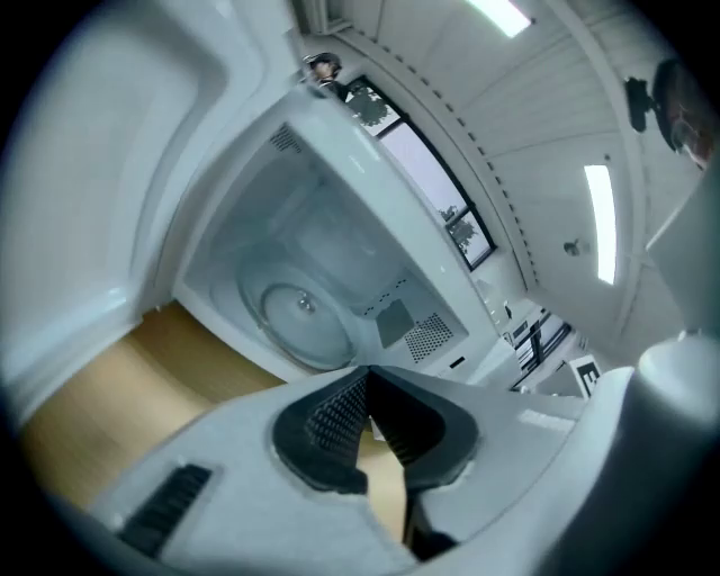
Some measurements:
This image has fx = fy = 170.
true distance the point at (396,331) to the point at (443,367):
108 mm
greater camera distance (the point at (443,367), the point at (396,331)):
the point at (396,331)
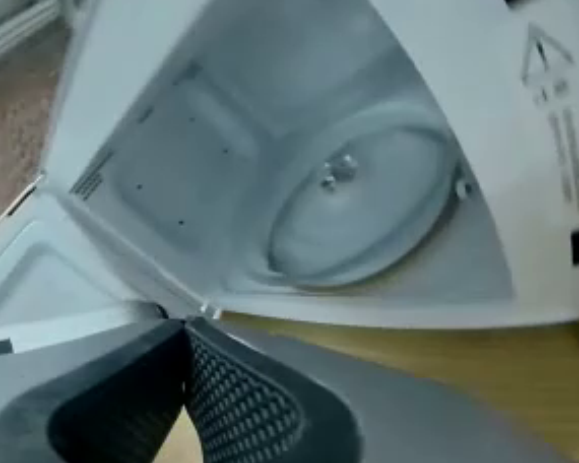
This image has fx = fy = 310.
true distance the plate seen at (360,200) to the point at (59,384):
244 mm
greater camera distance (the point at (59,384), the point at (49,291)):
the point at (49,291)
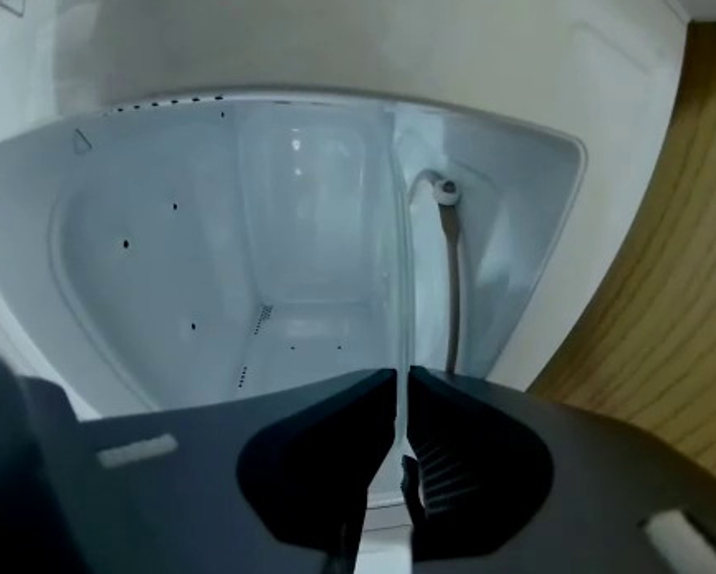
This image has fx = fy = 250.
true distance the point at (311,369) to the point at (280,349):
49 mm
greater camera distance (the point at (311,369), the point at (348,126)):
the point at (311,369)
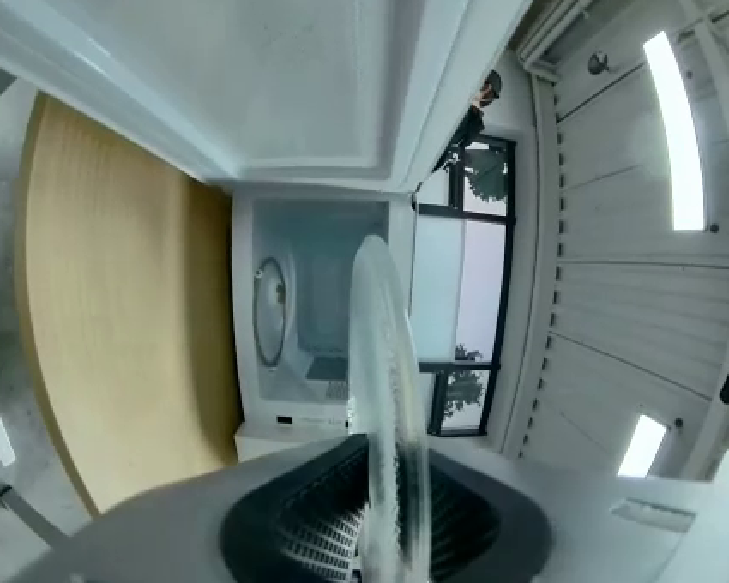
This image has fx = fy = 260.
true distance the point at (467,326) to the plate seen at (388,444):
2950 mm
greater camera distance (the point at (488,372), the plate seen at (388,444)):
the point at (488,372)
